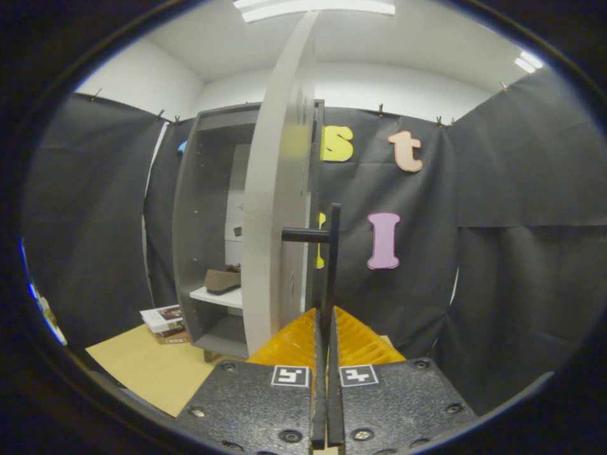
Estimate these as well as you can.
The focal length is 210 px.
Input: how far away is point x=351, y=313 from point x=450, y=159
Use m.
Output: About 1.137 m, straight-line.
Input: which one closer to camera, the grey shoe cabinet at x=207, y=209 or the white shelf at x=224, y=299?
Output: That's the white shelf.
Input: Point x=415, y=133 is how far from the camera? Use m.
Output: 0.953 m, roughly.
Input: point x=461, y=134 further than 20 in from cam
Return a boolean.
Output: True
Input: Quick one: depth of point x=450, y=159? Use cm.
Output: Roughly 90.7 cm.
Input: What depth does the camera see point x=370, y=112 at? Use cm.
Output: The depth is 99.4 cm.
